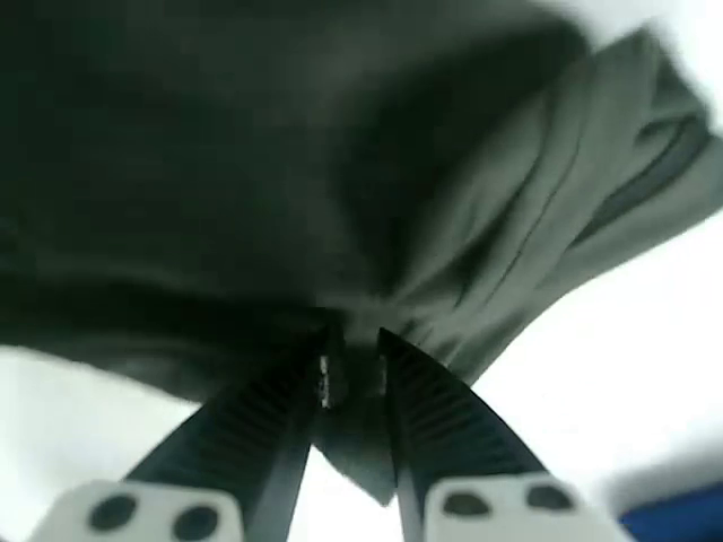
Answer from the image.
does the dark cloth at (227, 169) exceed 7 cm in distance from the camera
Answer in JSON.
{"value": true}
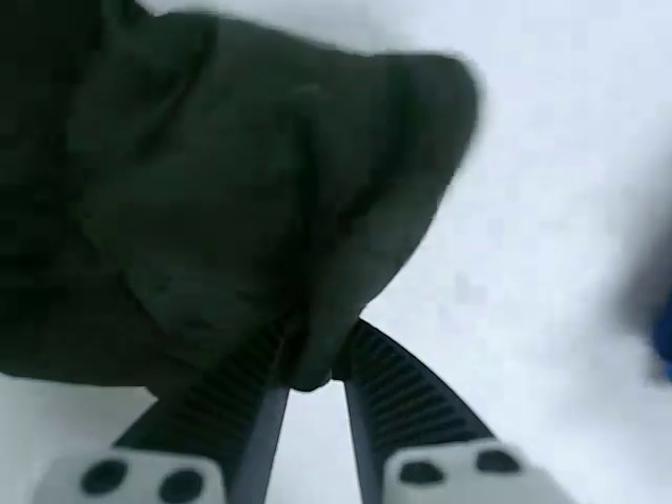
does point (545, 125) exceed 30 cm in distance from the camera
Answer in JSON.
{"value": false}
